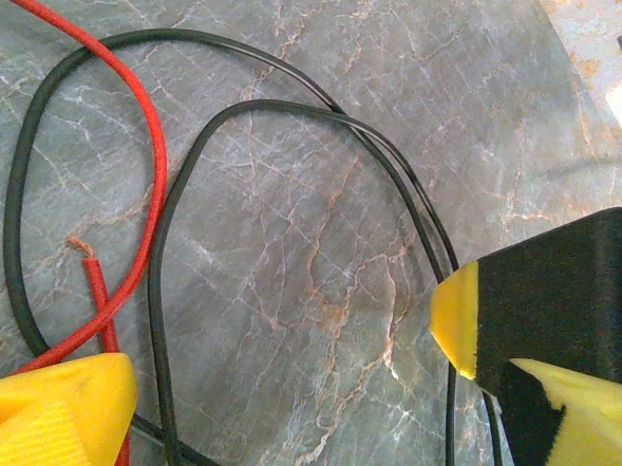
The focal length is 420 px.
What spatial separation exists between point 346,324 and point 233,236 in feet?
0.165

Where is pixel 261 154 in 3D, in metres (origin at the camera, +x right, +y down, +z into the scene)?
(-0.017, -0.027, 0.141)

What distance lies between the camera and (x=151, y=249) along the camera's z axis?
0.357 feet

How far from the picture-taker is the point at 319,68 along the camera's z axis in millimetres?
168

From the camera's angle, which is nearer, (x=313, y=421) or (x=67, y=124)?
(x=67, y=124)

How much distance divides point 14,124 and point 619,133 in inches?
19.36

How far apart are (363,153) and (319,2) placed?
7.0 centimetres

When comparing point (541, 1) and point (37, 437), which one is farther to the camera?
point (541, 1)

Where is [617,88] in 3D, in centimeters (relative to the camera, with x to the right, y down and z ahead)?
(29.2, -13.8, 39.5)

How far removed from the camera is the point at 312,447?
0.411 ft

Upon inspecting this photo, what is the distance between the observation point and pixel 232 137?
13.6 centimetres

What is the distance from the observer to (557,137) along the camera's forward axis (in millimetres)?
290

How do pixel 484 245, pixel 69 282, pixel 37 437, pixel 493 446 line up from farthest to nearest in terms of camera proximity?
1. pixel 484 245
2. pixel 493 446
3. pixel 69 282
4. pixel 37 437

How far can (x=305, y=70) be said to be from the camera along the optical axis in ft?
0.536

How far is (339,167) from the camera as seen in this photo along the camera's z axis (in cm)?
16.1

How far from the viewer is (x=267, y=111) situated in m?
0.147

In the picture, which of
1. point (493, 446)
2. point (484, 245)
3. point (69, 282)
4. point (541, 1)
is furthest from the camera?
point (541, 1)

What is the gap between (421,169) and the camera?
0.191m

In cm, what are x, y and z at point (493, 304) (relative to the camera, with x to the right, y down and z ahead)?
(5.1, 2.0, 11.7)

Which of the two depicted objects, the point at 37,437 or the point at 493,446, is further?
the point at 493,446

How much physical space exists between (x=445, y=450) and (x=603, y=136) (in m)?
0.317

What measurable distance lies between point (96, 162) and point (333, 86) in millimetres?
99

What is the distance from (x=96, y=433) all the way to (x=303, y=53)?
0.145 metres
